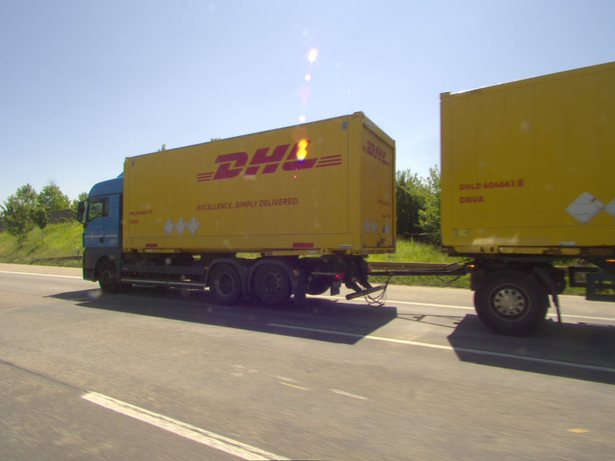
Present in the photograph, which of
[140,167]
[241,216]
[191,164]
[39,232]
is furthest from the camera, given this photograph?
[39,232]

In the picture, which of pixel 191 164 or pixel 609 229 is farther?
pixel 191 164

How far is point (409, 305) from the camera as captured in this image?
9.46 metres

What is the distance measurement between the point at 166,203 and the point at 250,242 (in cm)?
303

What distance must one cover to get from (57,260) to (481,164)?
29.4 metres

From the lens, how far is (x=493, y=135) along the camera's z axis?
6457 mm

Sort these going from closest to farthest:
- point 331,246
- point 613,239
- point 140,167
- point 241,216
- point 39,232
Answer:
1. point 613,239
2. point 331,246
3. point 241,216
4. point 140,167
5. point 39,232

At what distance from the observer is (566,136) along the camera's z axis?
235 inches

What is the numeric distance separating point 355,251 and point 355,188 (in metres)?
1.20

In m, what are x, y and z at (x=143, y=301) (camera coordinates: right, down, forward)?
(-4.30, 1.78, 9.57)

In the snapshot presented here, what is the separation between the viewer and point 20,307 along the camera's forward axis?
8.46 m

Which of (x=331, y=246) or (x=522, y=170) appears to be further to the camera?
(x=331, y=246)

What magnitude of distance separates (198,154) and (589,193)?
8.02 meters

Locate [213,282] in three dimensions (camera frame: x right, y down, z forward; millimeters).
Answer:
(-2396, 1277, 9403)

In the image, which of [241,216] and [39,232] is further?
[39,232]

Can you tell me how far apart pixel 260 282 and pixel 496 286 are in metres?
4.85

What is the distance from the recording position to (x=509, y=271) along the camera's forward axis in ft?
21.9

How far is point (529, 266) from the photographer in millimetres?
6718

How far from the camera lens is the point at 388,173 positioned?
350 inches

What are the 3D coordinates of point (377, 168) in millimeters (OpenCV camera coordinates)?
(1482, -1261, 8194)

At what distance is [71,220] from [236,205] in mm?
42891

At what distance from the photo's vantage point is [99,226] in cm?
1160

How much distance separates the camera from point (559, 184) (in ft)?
19.7
